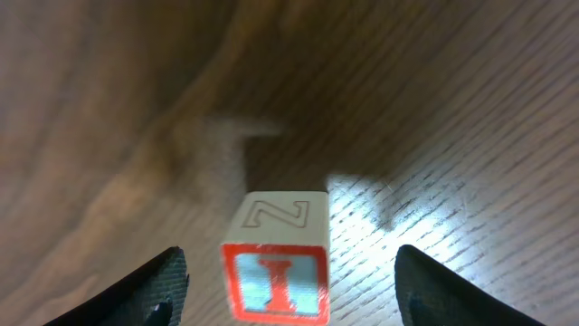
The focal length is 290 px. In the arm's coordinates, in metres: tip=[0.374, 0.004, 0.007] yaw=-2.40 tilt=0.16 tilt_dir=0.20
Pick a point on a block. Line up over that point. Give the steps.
Block: at (276, 244)
Spot straight below the gripper: (286, 269)
Offset right in the picture ≈ -0.001 m
Offset up in the picture ≈ 0.018 m
Picture right, in the arm's axes = (cos(yaw), sin(yaw)) = (cos(-2.40), sin(-2.40)) = (-0.737, -0.675)
Picture up, in the arm's axes = (-sin(yaw), cos(yaw)) = (0.675, -0.737)
Move = offset right × picture right + offset up × picture up = -0.001 × (-0.737, -0.675) + 0.018 × (0.675, -0.737) = (0.013, -0.013) m
Target = tip + move = (0.374, 0.004) + (0.013, -0.013) = (0.387, -0.009) m
Length of the move = √(0.013² + (-0.013)²) = 0.018 m
Lined up already (within 0.02 m)? 0.018 < 0.02, so yes
